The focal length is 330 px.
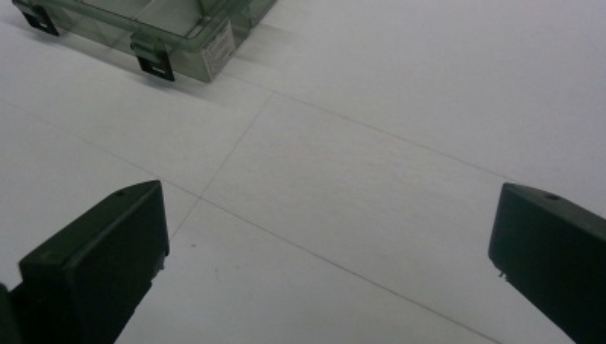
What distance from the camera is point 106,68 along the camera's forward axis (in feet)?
0.815

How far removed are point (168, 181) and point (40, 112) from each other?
11.8cm

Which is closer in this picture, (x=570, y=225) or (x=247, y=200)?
(x=570, y=225)

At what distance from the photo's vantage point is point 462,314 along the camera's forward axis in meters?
0.166

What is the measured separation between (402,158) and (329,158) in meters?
0.046

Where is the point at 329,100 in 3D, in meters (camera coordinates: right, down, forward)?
(0.018, -0.050, 0.231)

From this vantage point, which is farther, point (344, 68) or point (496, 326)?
point (344, 68)

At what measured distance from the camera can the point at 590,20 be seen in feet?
0.884

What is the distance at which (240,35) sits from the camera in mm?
248

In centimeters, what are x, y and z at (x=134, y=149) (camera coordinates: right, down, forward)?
(-11.1, -1.5, 21.4)

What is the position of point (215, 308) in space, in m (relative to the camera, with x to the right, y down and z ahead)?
(-0.045, 0.070, 0.168)

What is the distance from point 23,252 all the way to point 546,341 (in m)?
0.280

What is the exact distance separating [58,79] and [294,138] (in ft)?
0.618

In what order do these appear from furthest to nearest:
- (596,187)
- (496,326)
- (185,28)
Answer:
(185,28)
(596,187)
(496,326)

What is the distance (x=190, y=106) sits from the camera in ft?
0.753

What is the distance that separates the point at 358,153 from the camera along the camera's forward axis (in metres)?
0.210

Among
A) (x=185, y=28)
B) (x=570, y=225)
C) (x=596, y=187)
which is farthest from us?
(x=185, y=28)

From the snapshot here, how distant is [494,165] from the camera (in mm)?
206

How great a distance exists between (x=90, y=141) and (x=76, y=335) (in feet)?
0.644

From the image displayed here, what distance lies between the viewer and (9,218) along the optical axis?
7.54 inches

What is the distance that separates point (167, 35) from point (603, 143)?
287 mm

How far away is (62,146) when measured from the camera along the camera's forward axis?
0.216 metres

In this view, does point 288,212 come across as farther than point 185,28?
No
